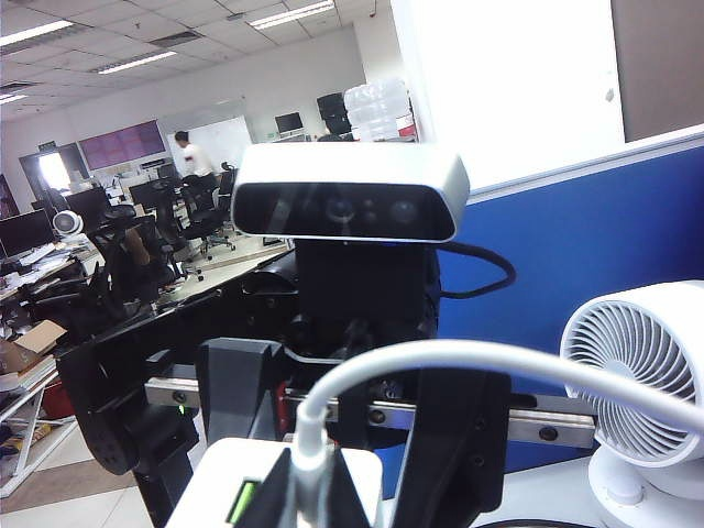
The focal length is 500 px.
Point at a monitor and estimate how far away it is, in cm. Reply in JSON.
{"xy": [28, 231], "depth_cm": 389.5}
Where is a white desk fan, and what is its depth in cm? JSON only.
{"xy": [641, 334], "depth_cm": 54.9}
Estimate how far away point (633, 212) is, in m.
0.670
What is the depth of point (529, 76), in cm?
191.1
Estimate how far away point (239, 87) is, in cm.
603.8
